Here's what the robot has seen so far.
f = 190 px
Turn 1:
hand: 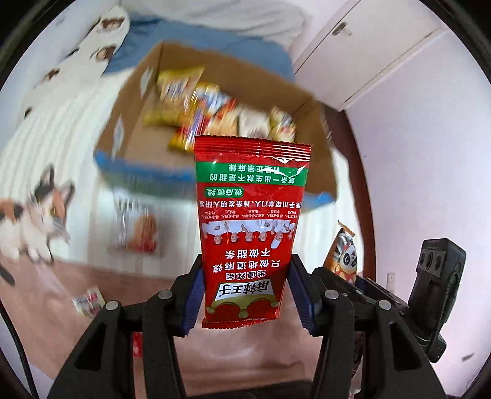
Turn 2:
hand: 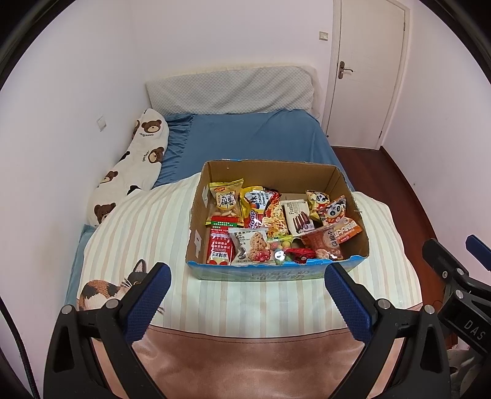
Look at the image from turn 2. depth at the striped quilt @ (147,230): 43 centimeters
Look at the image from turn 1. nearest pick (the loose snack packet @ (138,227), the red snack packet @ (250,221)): the red snack packet
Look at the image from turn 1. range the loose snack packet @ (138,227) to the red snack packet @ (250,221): 23 centimeters
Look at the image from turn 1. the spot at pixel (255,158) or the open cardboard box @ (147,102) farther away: the open cardboard box @ (147,102)
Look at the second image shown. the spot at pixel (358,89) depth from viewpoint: 153 centimeters
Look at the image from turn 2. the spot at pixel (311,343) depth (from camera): 29 centimeters
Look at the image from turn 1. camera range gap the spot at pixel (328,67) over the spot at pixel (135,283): 131 centimeters
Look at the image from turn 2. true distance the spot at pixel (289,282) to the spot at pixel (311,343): 15 centimeters
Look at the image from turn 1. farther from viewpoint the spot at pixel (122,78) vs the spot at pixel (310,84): the spot at pixel (310,84)
